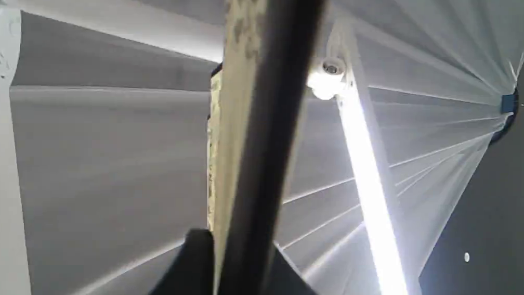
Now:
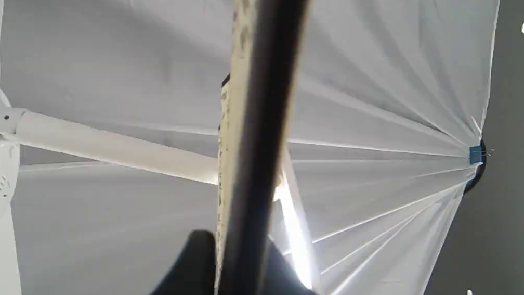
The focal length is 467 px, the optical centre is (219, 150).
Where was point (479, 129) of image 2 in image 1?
[514, 76]
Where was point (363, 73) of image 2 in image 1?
[399, 5]
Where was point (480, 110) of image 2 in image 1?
[519, 53]
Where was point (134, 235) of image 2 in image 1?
[140, 168]
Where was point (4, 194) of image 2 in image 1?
[2, 75]
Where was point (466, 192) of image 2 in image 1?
[491, 144]
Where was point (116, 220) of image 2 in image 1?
[122, 151]
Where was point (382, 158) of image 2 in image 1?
[408, 102]
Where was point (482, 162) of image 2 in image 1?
[513, 112]
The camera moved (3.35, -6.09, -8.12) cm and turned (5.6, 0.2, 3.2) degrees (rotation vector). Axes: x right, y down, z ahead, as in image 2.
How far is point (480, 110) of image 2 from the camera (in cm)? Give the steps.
Same point in image 1: (519, 53)
Lens distortion: small
With the camera's turn undone = (519, 53) rotated by (-5.6, -0.2, -3.2) degrees = (507, 84)
Disparity in x = 507 − 480 = 27 px
Pixels from centre = 507 − 219 = 288 px
Depth = (focal length × move right − pixels from centre × move ahead) ÷ disparity = (467 × 3.35 − 288 × (-8.12)) ÷ 27 = (1564.45 − (-2338.56)) ÷ 27 = 3903.01 ÷ 27 = 144.6 cm
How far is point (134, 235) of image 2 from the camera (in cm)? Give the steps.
Same point in image 1: (140, 168)
Lens distortion: small
With the camera's turn undone = (140, 168) rotated by (-5.6, -0.2, -3.2) degrees = (140, 219)
Disparity in y = 219 − 235 = -16 px
Pixels from centre = 219 − 150 = 69 px
Depth = (focal length × move down − pixels from centre × move ahead) ÷ disparity = (467 × (-6.09) − 69 × (-8.12)) ÷ (-16) = (-2844.03 − (-560.28)) ÷ (-16) = -2283.75 ÷ (-16) = 142.7 cm
